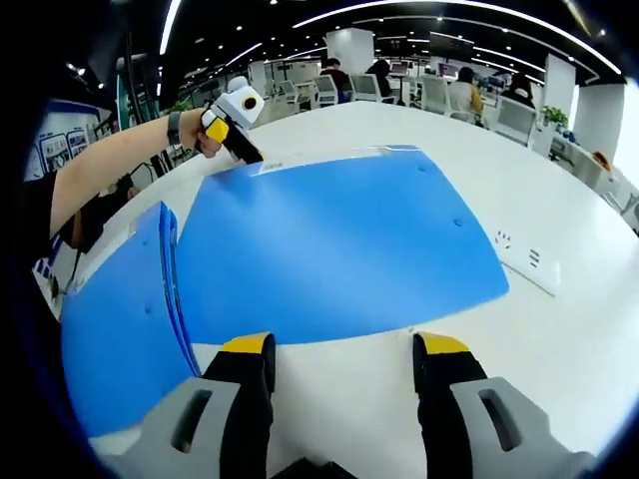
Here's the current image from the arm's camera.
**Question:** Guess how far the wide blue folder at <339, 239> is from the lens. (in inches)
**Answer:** 7.2 inches

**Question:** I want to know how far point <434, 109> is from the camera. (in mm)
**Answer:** 2071 millimeters

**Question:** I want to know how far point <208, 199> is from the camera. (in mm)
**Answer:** 260 millimeters

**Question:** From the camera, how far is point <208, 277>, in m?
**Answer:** 0.162 meters

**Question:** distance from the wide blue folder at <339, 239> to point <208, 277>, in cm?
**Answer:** 12.7 centimeters

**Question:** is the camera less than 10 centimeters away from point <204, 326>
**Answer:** no

